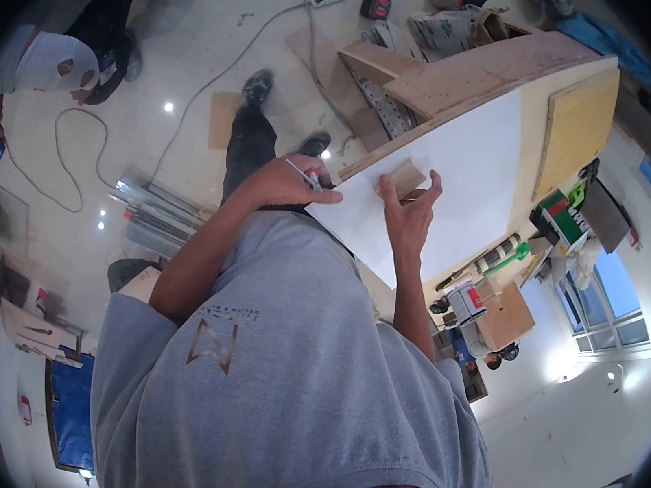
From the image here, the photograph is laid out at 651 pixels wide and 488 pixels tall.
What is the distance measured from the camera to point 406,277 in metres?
0.40

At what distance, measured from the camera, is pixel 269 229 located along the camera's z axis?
0.45m

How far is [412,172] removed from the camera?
1.309ft

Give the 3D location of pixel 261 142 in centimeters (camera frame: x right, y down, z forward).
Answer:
(-16.9, -27.2, 60.6)

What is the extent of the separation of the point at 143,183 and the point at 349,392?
1.31 metres

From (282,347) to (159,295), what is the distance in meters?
0.21

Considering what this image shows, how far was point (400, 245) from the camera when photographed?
0.40m

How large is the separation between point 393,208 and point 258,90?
33.17 inches

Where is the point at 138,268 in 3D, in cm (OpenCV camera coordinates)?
(-96.8, 11.5, 101.7)

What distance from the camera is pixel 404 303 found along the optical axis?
0.41 metres

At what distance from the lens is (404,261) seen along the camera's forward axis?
1.307 feet

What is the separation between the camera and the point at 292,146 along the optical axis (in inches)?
47.73

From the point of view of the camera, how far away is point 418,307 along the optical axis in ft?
1.31

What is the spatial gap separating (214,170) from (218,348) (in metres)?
1.17

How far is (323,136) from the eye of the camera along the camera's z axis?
3.947 feet

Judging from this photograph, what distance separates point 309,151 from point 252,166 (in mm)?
677

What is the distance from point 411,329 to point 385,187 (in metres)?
0.25

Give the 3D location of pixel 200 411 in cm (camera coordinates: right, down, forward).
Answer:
(-8.9, 11.8, 13.1)
